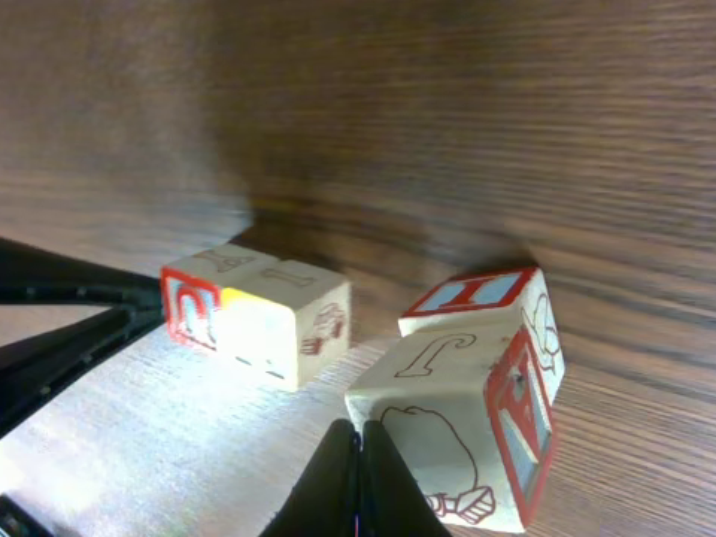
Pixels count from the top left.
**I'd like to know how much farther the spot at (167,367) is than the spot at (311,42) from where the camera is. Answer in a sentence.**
It's 97 mm deeper.

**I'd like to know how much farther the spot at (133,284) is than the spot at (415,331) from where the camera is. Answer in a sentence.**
It's 40 mm deeper.

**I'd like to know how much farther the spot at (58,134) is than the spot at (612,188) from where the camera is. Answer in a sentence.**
It's 120 mm deeper.

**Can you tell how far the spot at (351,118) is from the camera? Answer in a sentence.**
The depth is 147 mm.

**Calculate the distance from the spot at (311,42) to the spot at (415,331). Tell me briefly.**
Somewhere around 92 mm.

